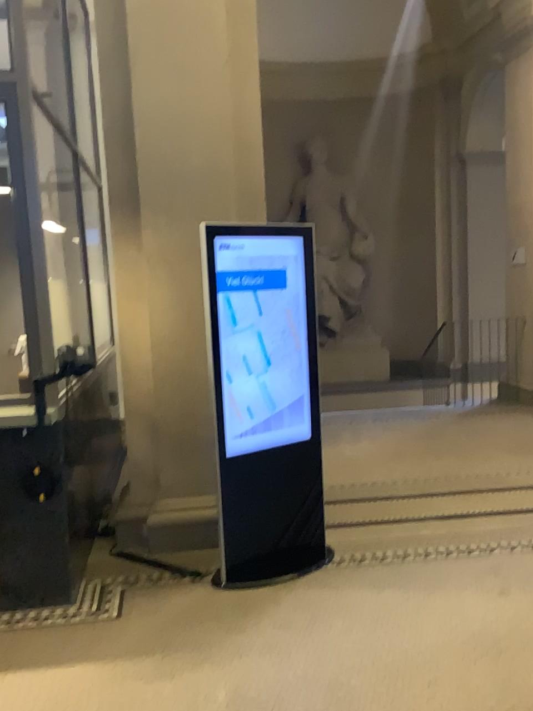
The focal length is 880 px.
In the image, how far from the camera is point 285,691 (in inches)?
127

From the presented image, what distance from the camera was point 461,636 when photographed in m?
3.63

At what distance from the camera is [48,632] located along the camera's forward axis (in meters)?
3.96

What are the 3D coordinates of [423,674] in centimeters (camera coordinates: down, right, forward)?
(122, 60, 330)

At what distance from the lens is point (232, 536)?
174 inches

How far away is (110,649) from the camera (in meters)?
3.74

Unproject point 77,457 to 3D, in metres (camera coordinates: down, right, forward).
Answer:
(0.50, -0.93, 4.38)

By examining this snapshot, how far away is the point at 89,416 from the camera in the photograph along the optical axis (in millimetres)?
4362

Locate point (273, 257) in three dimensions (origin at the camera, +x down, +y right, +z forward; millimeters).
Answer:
(-516, 38, 4700)

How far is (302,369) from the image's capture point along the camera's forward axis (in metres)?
4.89

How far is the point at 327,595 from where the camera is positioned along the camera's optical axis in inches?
166

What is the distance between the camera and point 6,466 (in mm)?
4268
